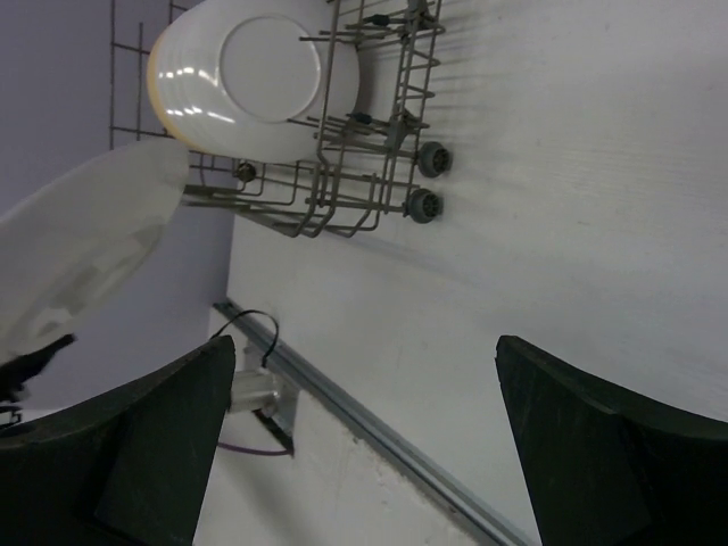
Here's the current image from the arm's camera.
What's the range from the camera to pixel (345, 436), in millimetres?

~582 millimetres

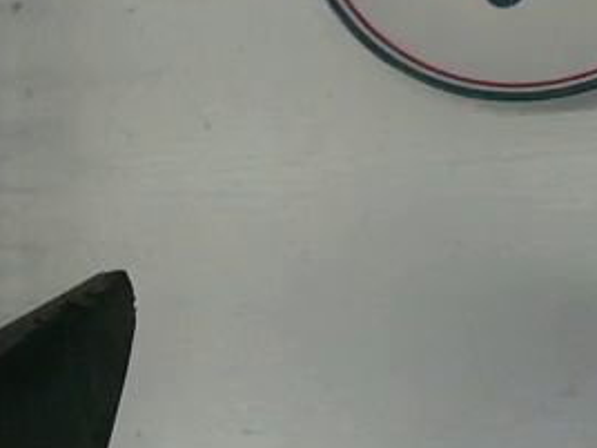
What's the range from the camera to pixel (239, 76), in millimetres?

~423 millimetres

